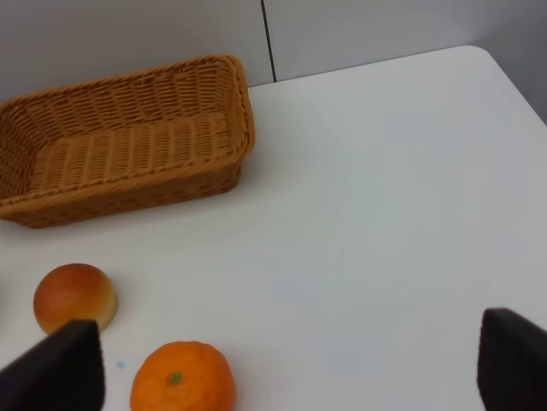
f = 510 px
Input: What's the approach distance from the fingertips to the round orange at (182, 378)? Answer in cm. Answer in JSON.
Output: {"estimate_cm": 17.6}
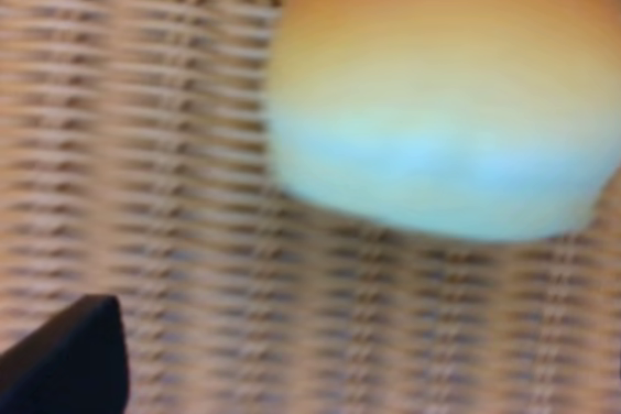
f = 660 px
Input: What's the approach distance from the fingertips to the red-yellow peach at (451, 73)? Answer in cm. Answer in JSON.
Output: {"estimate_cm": 1.2}
